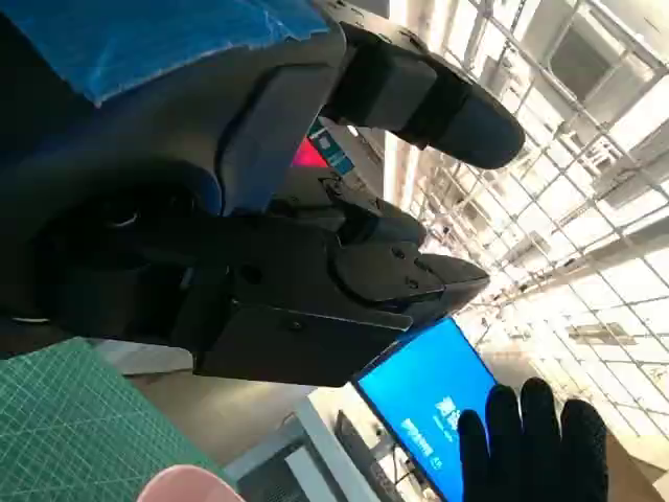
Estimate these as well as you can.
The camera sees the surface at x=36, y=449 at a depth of 31 cm.
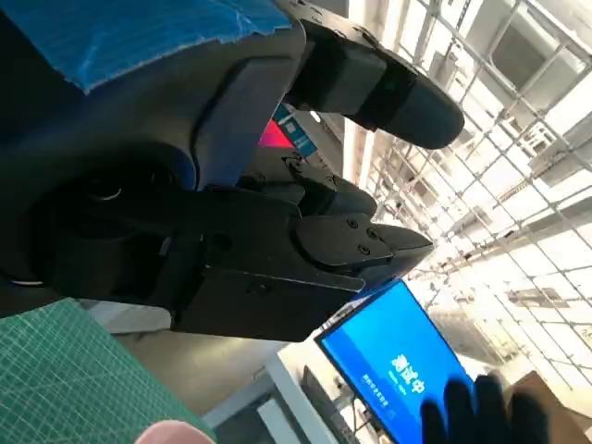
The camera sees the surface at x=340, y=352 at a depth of 112 cm.
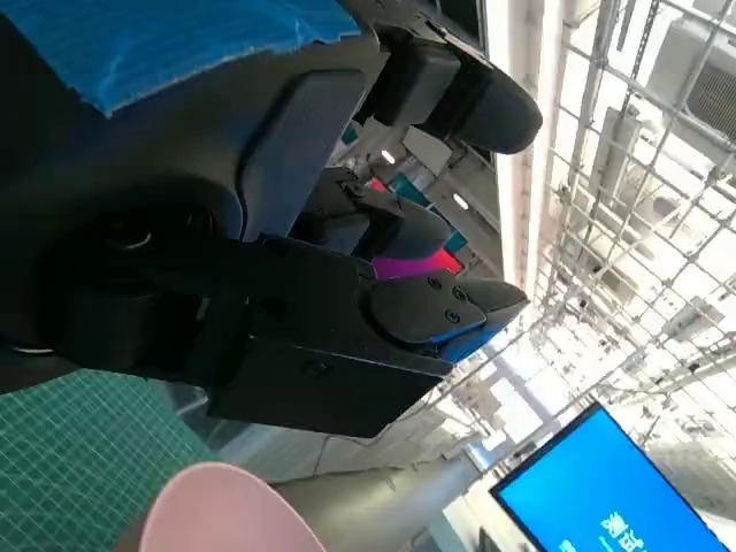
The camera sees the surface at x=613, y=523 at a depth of 101 cm.
